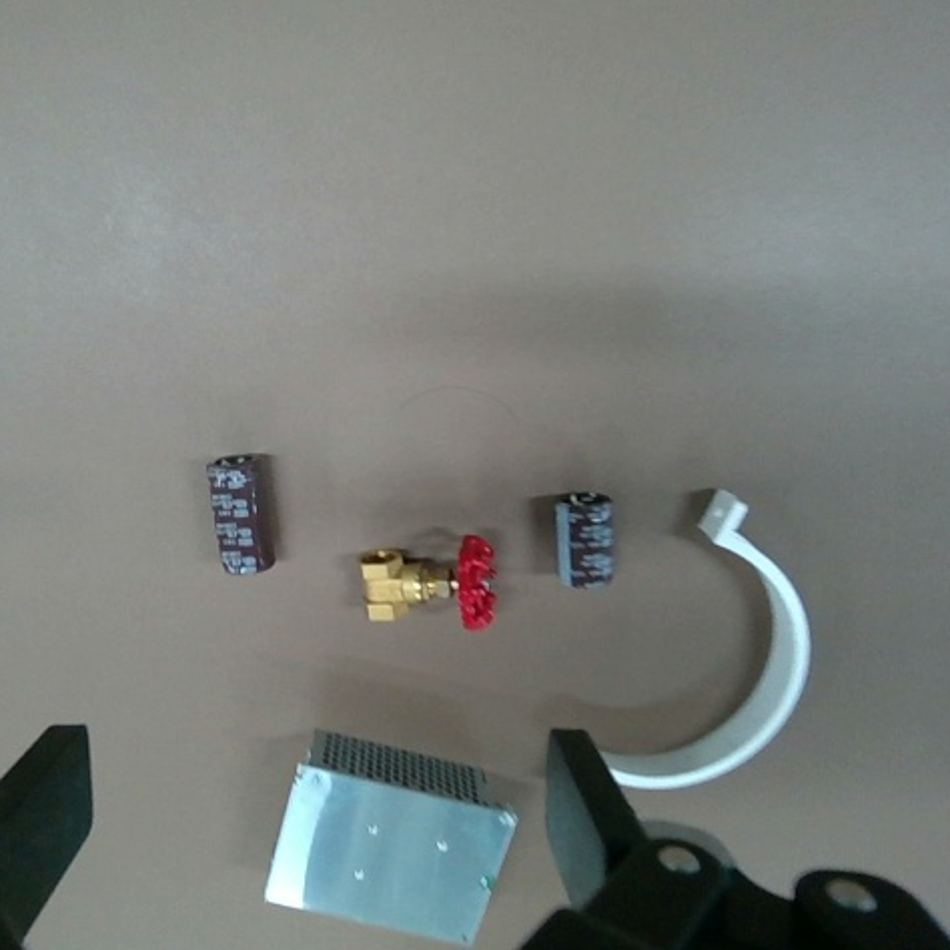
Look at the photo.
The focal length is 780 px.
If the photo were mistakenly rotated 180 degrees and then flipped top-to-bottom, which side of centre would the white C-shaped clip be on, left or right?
left

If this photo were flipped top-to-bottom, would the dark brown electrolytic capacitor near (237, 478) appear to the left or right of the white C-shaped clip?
left

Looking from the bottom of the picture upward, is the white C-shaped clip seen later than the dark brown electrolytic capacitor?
no

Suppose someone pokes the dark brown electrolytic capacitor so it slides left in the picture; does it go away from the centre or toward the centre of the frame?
away from the centre

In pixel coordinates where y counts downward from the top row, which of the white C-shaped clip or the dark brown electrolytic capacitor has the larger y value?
the white C-shaped clip

